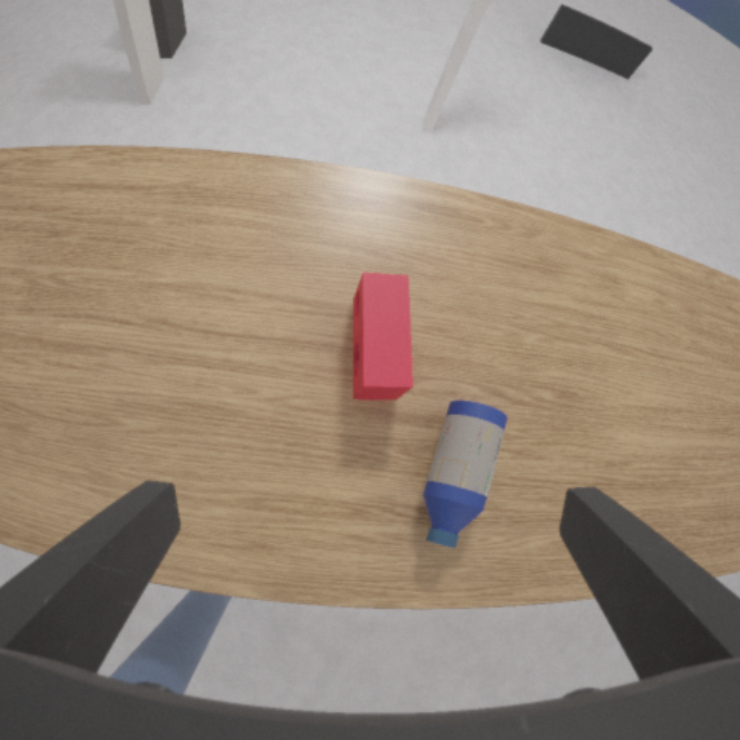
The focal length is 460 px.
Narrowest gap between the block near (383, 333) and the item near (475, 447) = 48mm
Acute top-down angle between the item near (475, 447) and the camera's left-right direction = 72°
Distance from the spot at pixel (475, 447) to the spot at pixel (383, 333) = 135mm
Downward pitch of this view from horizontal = 73°
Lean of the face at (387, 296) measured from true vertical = 90°
